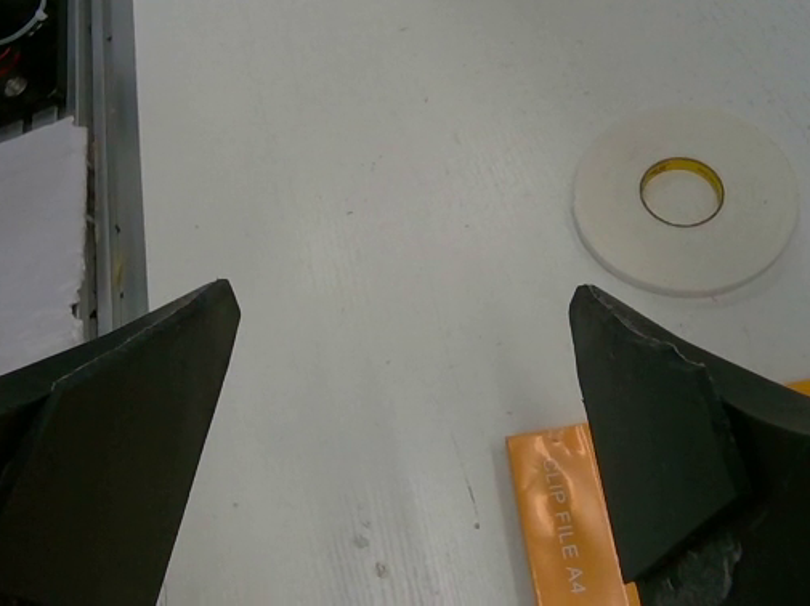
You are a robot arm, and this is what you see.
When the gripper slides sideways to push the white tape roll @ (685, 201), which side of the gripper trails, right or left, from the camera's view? left
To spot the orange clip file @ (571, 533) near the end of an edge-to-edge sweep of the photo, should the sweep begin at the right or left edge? left
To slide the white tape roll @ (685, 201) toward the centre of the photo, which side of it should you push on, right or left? right
